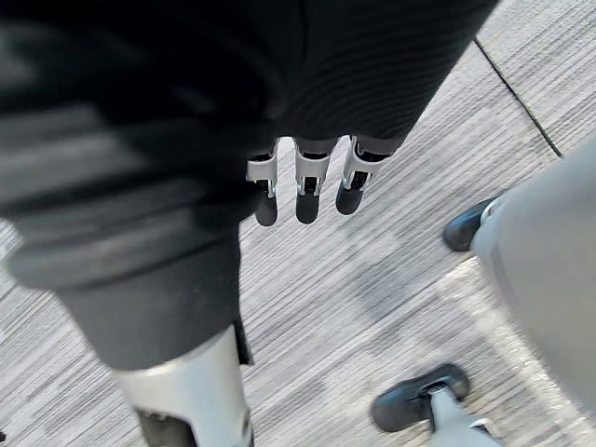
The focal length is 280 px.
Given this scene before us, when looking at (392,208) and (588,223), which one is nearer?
(588,223)

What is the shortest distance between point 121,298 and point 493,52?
0.706 metres

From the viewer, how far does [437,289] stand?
1.650 feet

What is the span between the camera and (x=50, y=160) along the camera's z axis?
41 millimetres

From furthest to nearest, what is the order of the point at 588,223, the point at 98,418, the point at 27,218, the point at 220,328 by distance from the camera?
1. the point at 98,418
2. the point at 588,223
3. the point at 220,328
4. the point at 27,218

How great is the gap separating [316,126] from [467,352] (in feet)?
1.831

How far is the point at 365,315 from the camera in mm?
516

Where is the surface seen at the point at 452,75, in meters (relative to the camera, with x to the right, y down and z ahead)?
(0.303, -0.299, 0.523)

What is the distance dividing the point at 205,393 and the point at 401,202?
51.4cm

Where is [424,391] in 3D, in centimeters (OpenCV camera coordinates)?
(22.1, 25.6, 46.3)

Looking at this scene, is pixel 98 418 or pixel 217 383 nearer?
pixel 217 383

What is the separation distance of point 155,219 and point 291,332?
52.4 centimetres

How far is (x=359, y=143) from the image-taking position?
4.27 inches

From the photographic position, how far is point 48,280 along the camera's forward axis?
0.161ft

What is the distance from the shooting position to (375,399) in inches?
19.92

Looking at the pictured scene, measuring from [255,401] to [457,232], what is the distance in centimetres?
48.4

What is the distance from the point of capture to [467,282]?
0.494 meters

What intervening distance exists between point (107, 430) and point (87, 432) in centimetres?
6.0

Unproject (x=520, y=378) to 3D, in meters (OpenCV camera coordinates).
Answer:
(0.384, 0.239, 0.466)

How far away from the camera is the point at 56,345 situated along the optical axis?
25.98 inches

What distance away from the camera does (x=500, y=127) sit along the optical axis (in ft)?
1.644

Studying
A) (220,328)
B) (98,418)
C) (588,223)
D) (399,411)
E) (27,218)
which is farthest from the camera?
(98,418)

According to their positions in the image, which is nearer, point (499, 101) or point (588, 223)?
point (588, 223)
